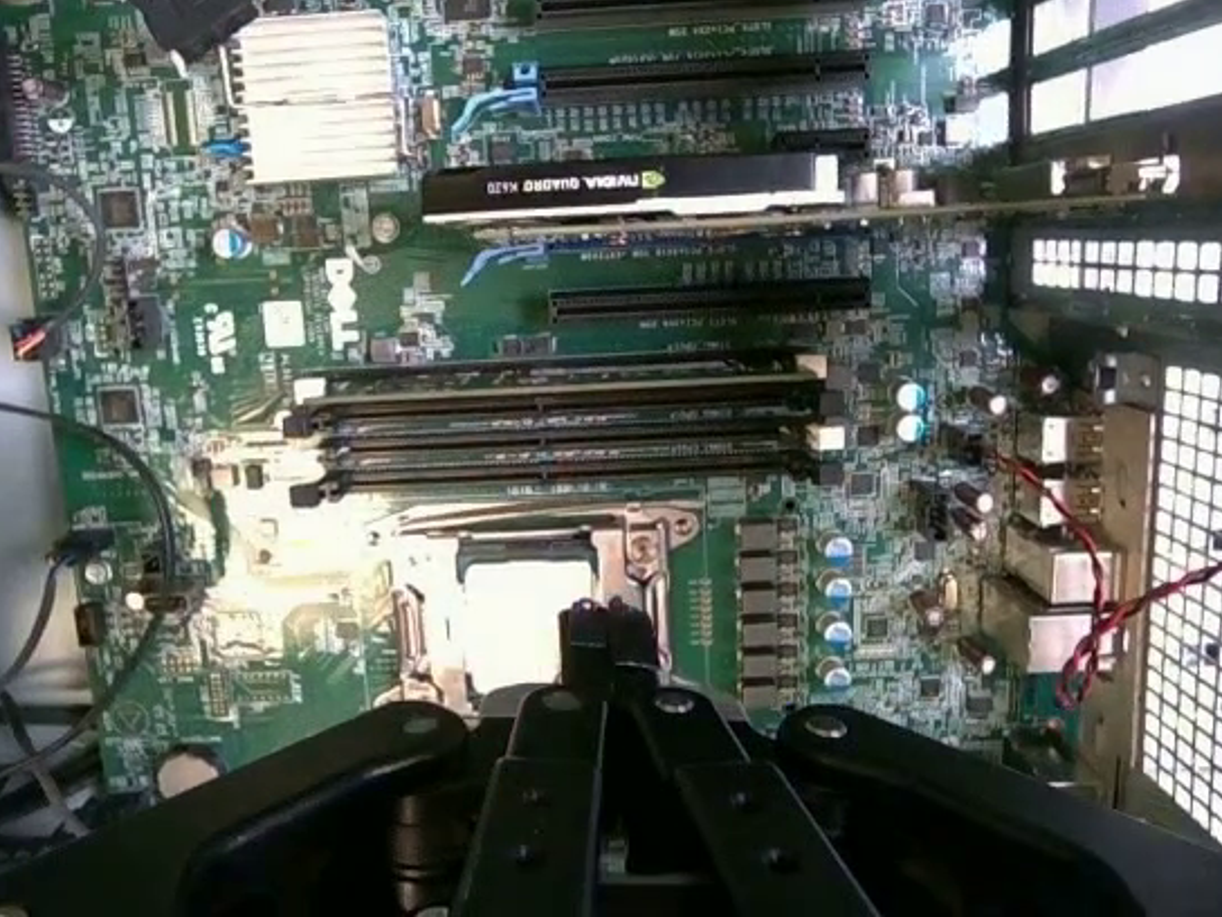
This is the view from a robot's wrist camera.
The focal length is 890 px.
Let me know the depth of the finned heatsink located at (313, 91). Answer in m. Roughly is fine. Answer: It's about 0.24m away.
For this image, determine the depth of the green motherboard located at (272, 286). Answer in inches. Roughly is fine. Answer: About 10in.
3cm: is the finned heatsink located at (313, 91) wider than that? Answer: Yes
